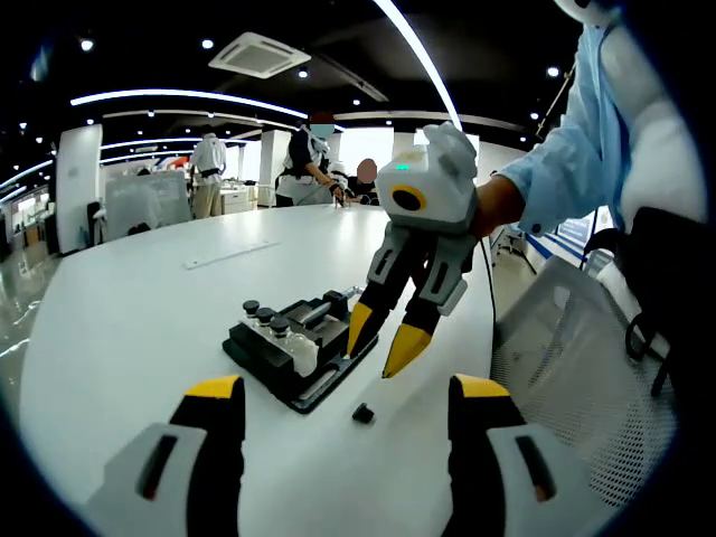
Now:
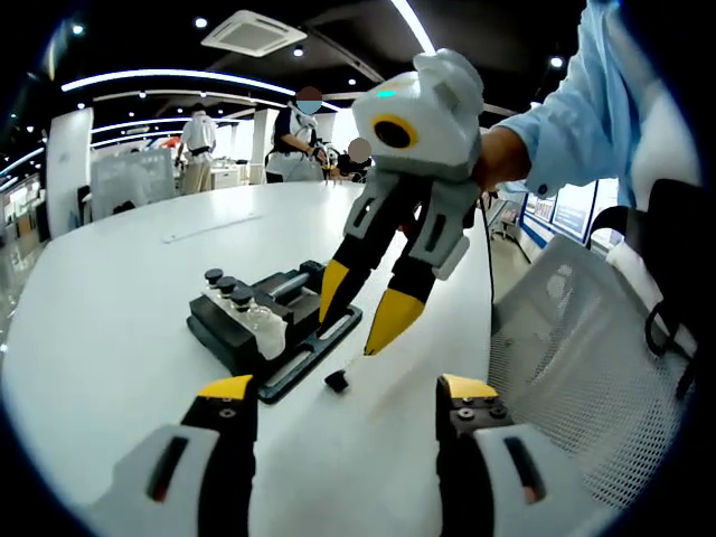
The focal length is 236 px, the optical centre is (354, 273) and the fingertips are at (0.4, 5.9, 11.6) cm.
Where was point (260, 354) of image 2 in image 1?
[296, 372]
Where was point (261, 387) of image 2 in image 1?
[296, 400]
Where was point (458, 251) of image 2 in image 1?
[458, 291]
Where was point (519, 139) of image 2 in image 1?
[513, 185]
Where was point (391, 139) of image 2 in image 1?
[405, 203]
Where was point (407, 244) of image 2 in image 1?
[418, 287]
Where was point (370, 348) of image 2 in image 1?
[387, 371]
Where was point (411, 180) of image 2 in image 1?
[420, 234]
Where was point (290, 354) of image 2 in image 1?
[319, 371]
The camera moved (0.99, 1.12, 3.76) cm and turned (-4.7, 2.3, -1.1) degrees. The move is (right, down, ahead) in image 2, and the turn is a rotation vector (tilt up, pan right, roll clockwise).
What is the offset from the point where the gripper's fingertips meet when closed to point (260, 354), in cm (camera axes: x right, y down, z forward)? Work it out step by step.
Match in image 1: (296, 372)
Lens distortion: too large to triangulate
Estimated depth ~ 16.1 cm
Right of the camera ~ -7.1 cm
Down from the camera ~ 6.1 cm
Offset = (right, down, depth) - fingertips = (-7.1, 6.1, 16.1) - (0.4, 5.9, 11.6) = (-7.5, 0.2, 4.5) cm
Would closing now pinch that exact spot? no
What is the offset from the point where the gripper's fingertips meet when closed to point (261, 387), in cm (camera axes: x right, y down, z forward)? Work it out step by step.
Match in image 1: (296, 400)
Lens distortion: too large to triangulate
Estimated depth ~ 15.7 cm
Right of the camera ~ -7.2 cm
Down from the camera ~ 8.8 cm
Offset = (right, down, depth) - fingertips = (-7.2, 8.8, 15.7) - (0.4, 5.9, 11.6) = (-7.6, 2.9, 4.1) cm
Would closing now pinch that exact spot? no
